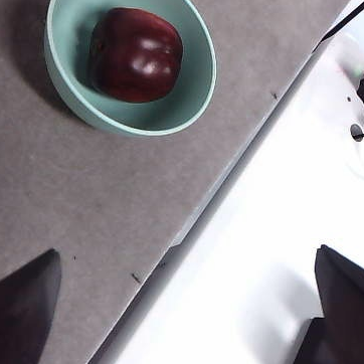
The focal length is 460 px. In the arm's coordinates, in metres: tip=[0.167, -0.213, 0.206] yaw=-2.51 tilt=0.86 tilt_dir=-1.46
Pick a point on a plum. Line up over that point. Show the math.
Plum: at (136, 56)
Going straight down, the gripper lands at: (35, 296)
Gap right in the picture ~ 0.032 m
Gap up in the picture ~ 0.142 m
Picture right, in the arm's axes = (cos(yaw), sin(yaw)) = (cos(-2.51), sin(-2.51)) = (-0.807, -0.590)
Picture up, in the arm's axes = (-sin(yaw), cos(yaw)) = (0.590, -0.807)
Move = gap right * picture right + gap up * picture up = 0.032 * (-0.807, -0.590) + 0.142 * (0.590, -0.807) = (0.058, -0.133) m
Goal = tip + move = (0.167, -0.213) + (0.058, -0.133) = (0.225, -0.346) m
Length of the move = sqrt(0.058**2 + (-0.133)**2) = 0.145 m
Lined up already (within 0.02 m)? 0.145 >= 0.02, so no
